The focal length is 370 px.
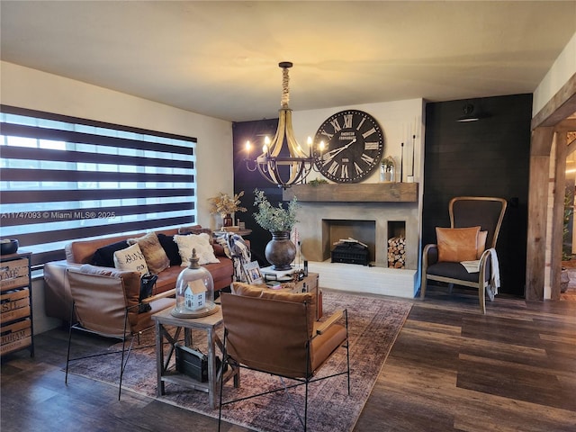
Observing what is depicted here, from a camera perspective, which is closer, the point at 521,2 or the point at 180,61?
the point at 521,2

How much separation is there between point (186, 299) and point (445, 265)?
3.26 metres

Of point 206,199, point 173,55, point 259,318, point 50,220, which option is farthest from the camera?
point 206,199

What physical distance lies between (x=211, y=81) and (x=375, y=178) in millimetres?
2560

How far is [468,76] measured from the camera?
3857mm

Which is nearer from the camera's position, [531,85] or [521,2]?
[521,2]

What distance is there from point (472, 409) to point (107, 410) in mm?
2323

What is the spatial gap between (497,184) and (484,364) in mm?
2738

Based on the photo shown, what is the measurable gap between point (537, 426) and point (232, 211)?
181 inches

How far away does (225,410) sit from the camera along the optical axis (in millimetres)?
2367

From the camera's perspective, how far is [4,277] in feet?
9.61

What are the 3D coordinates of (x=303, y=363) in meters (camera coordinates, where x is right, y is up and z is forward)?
(0.09, -0.80, 2.03)

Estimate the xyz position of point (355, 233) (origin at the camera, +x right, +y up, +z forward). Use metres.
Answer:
(1.03, -0.27, 5.64)

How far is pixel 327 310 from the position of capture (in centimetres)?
424

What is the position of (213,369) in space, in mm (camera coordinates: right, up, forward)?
(-472, -975, 2357)

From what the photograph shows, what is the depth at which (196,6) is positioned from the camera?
2.30 metres

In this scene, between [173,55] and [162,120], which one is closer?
[173,55]

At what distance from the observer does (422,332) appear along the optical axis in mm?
3613

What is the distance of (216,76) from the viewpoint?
3742 mm

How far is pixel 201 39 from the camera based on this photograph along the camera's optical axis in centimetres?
280

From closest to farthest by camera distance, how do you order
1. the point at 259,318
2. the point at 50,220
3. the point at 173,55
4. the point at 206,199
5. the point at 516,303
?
the point at 259,318
the point at 173,55
the point at 50,220
the point at 516,303
the point at 206,199

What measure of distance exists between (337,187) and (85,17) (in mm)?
3550

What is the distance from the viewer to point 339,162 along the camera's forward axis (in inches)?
211
